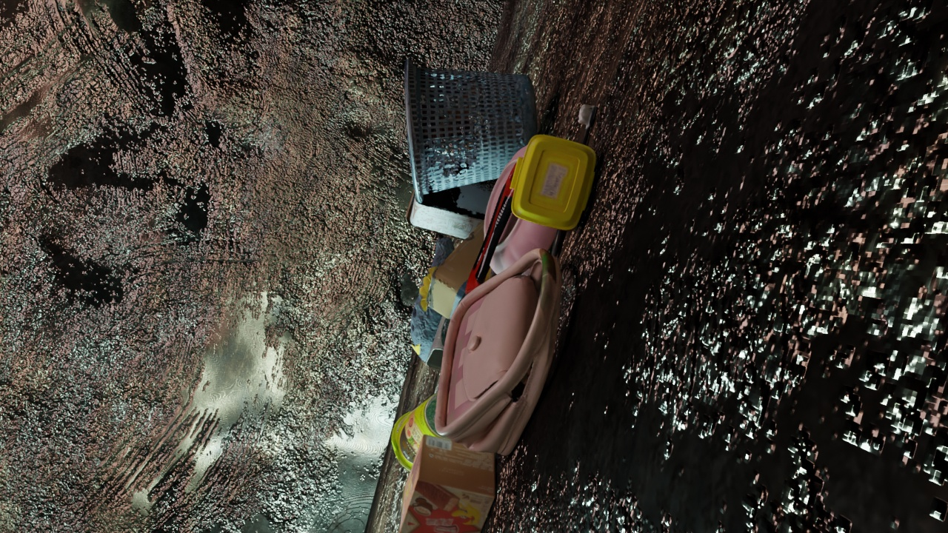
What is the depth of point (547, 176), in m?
0.688
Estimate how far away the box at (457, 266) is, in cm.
102.9
